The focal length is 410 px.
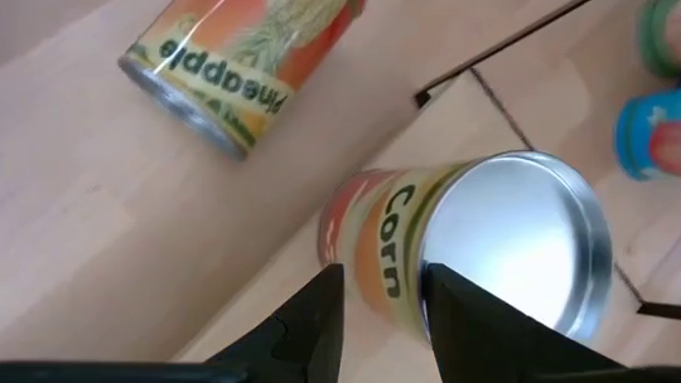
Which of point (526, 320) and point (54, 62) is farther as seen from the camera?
point (54, 62)

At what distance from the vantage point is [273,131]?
0.232 metres

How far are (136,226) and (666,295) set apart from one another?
409 mm

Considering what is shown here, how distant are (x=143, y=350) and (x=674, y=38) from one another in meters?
0.409

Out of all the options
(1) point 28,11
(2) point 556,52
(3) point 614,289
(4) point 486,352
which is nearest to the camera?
(4) point 486,352

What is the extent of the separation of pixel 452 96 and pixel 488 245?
120mm

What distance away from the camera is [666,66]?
1.034 ft

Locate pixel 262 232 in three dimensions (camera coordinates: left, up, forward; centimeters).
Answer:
(4.4, -2.3, 23.0)

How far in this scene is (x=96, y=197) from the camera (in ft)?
0.669

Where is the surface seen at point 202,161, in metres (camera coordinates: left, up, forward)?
(0.074, 0.016, 0.220)

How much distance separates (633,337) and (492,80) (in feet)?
0.803

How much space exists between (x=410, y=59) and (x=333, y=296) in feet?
0.685

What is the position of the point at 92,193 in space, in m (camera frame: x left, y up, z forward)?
(0.123, -0.001, 0.204)

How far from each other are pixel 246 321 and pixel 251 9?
0.436 feet

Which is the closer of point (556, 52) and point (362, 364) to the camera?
point (362, 364)

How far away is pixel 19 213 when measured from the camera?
0.636 ft

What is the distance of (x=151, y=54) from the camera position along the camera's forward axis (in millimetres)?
158

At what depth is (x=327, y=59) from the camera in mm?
241

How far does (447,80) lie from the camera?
0.265 metres

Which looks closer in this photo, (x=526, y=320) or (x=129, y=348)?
(x=526, y=320)

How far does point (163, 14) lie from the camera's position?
0.168 m

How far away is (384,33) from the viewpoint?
0.829 ft

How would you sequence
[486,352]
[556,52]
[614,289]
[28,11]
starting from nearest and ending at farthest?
[486,352] → [28,11] → [556,52] → [614,289]
